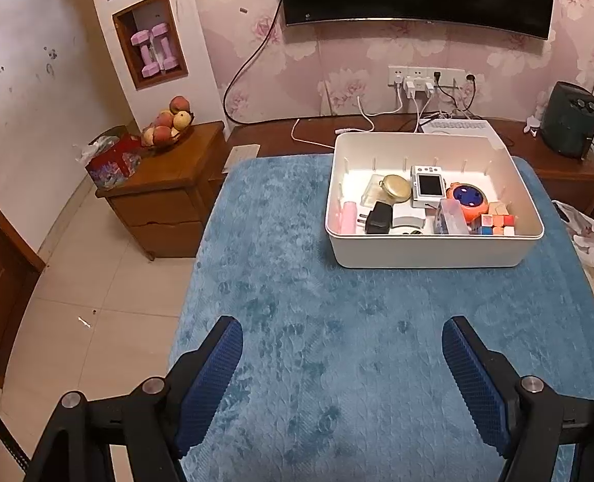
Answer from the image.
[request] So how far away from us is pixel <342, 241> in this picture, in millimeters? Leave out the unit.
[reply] 402
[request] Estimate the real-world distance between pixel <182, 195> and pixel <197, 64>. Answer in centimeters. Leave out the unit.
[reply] 53.9
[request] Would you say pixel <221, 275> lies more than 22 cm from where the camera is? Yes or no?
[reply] yes
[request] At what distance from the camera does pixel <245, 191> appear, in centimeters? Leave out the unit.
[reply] 61.0
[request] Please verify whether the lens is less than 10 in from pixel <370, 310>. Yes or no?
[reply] no
